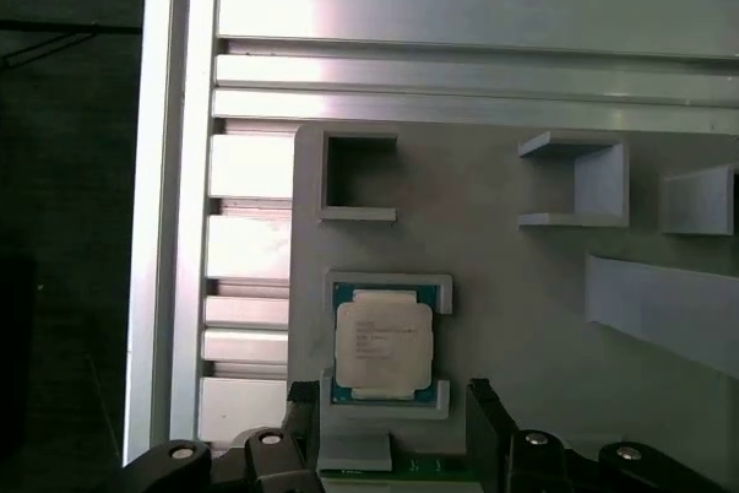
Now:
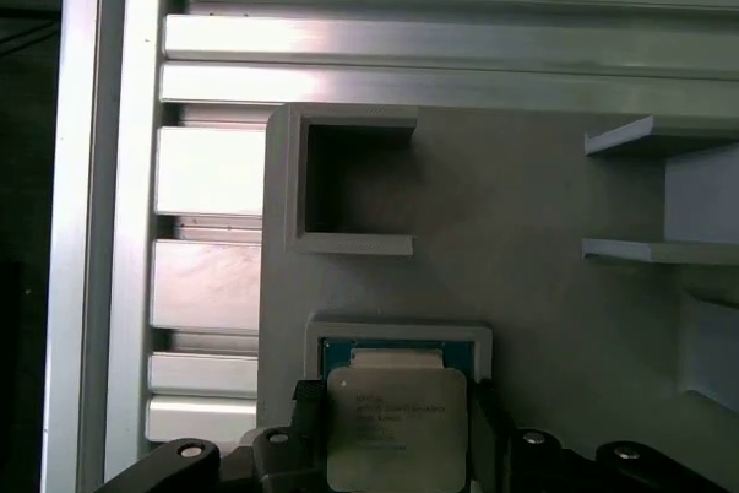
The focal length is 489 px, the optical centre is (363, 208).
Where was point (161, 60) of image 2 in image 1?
[213, 87]
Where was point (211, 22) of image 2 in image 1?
[250, 60]
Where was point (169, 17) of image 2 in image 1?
[219, 56]
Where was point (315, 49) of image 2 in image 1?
[327, 80]
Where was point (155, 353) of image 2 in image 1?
[209, 297]
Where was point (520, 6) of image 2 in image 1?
[473, 49]
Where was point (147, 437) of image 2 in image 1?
[203, 357]
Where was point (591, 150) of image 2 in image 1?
[521, 153]
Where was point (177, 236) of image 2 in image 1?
[222, 213]
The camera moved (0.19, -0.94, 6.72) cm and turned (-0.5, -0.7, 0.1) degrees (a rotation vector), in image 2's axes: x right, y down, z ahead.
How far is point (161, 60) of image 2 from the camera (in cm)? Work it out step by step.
Match in image 1: (213, 87)
Lens distortion: small
Corrected for the turn = (213, 87) rotated by (0.5, 0.7, -0.1) degrees = (219, 83)
Shift in x = 219 − 161 = 58 px
Pixels from centre = 219 − 363 = -144 px
Depth = (focal length × move right − pixels from centre × move ahead) / shift = (489 × 0.19 − (-144) × 6.72) / 58 = (92.91 − (-967.68)) / 58 = 1060.59 / 58 = 18.3 cm
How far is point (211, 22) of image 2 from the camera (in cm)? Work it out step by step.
Match in image 1: (250, 60)
Lens distortion: small
Corrected for the turn = (250, 60) rotated by (0.5, 0.7, -0.1) degrees = (256, 56)
Shift in x = 256 − 211 = 45 px
Pixels from centre = 256 − 363 = -107 px
Depth = (focal length × move right − pixels from centre × move ahead) / shift = (489 × 0.19 − (-107) × 6.72) / 45 = (92.91 − (-719.04)) / 45 = 811.95 / 45 = 18.0 cm
